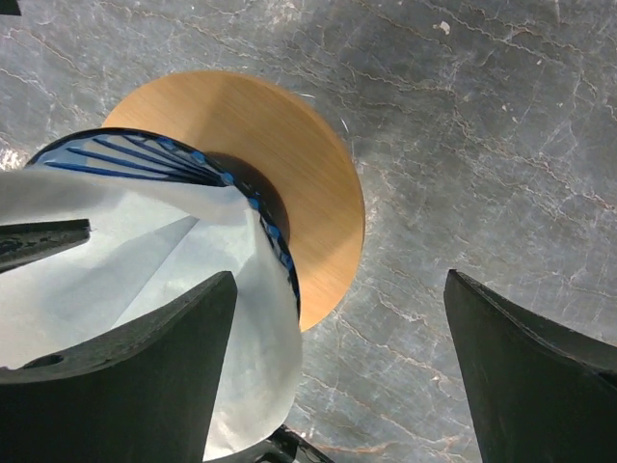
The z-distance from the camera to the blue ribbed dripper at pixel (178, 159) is 11.5 cm.
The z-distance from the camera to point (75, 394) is 6.5 cm.
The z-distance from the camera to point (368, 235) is 32.0 cm.
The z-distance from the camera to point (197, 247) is 13.4 cm.
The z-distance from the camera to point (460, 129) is 27.5 cm.
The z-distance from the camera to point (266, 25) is 28.0 cm.
